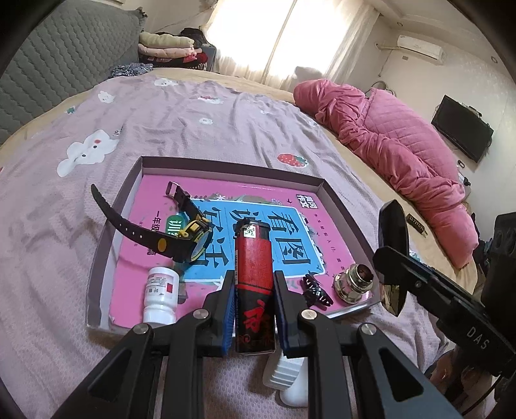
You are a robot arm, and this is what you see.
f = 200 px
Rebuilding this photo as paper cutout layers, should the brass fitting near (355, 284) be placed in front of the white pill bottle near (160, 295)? no
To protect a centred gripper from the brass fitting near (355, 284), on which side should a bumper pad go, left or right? right
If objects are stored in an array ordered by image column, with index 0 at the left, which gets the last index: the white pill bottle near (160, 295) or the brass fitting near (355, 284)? the brass fitting
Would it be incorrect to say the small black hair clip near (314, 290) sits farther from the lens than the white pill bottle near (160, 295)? no
